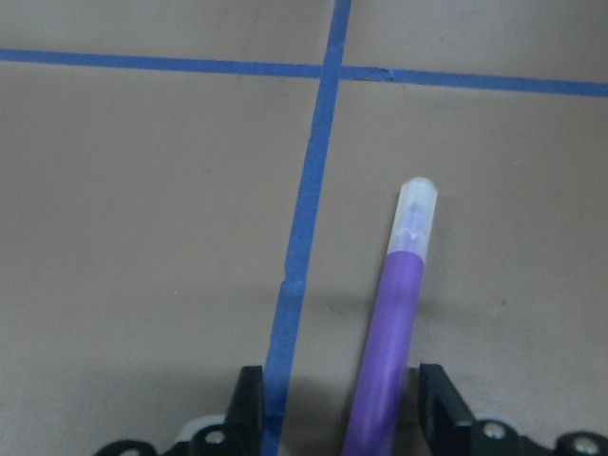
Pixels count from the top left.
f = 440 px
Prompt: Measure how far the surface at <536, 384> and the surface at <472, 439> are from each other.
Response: Around 2.5 in, point to point.

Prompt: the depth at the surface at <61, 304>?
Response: Around 7.1 in.

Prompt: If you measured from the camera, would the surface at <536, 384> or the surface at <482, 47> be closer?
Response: The surface at <536, 384>, it seems.

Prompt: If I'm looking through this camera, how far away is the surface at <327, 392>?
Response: 6.3 in from the camera.

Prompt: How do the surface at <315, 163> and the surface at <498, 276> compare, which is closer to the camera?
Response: The surface at <498, 276> is closer.

